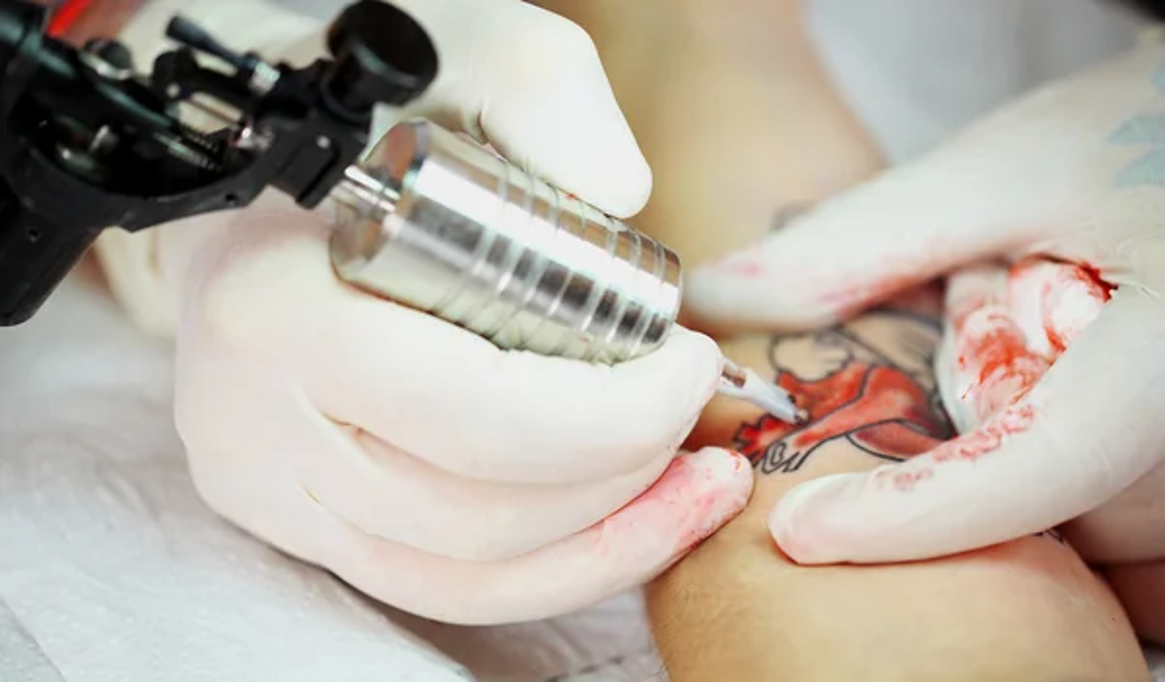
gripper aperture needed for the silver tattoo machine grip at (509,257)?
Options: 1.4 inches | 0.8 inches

0.8 inches

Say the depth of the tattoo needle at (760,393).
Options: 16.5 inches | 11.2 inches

11.2 inches

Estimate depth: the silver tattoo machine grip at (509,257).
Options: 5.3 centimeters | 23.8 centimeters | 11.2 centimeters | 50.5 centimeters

23.8 centimeters

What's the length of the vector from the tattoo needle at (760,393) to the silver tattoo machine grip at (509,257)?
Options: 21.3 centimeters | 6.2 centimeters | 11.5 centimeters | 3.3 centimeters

6.2 centimeters

